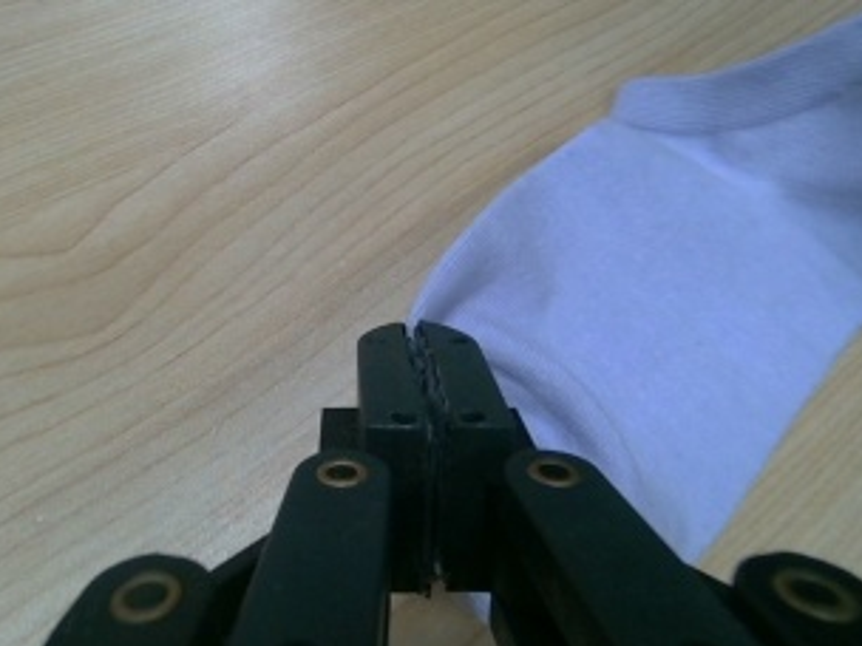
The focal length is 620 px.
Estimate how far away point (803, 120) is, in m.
0.161
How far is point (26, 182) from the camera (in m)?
0.156
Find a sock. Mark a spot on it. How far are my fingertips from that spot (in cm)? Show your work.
Where the fingertips would meet: pixel (401, 381), depth ≈ 11.4 cm
Sock: pixel (664, 281), depth ≈ 14.4 cm
Ahead = object depth − fingertip depth = 14.4 − 11.4 = 3.0 cm
Right of the fingertips ≈ 6.5 cm
Down from the fingertips ≈ -2.1 cm
Distance = √(ahead² + right² + down²) = √(3.0² + 6.5² + (-2.1)²) = 7.5 cm
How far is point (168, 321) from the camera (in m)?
0.139
